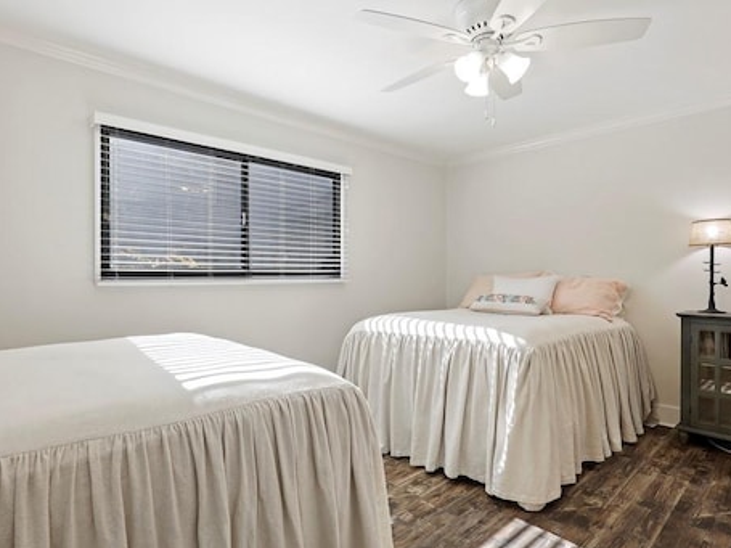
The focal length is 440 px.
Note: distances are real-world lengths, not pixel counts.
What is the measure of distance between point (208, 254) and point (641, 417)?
3.24m

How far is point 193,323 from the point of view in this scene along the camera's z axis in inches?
109

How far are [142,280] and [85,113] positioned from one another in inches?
37.3

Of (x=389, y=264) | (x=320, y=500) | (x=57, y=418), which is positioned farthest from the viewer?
(x=389, y=264)

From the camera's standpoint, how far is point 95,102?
2412 millimetres

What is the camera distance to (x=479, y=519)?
6.76ft

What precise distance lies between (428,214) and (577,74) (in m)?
1.98

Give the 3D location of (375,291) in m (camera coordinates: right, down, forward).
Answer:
(0.08, 0.16, 3.90)

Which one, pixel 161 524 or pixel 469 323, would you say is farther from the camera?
pixel 469 323

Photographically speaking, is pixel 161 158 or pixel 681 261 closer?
pixel 161 158

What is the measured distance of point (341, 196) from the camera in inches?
144

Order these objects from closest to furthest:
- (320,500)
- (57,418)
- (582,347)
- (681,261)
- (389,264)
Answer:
(57,418), (320,500), (582,347), (681,261), (389,264)

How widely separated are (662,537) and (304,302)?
244cm

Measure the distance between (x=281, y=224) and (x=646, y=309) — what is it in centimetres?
283

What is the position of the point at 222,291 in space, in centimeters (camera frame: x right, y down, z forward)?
(-95, 12, 292)

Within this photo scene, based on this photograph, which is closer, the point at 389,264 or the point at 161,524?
the point at 161,524

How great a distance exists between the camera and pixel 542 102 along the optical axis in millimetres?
3075

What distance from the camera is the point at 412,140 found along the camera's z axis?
12.8 feet

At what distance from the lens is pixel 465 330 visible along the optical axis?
262 centimetres

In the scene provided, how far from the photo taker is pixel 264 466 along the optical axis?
119cm

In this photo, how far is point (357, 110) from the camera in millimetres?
3184

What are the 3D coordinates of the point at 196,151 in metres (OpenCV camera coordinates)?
(-1.08, -0.78, 2.83)

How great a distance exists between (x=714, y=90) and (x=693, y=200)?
720mm
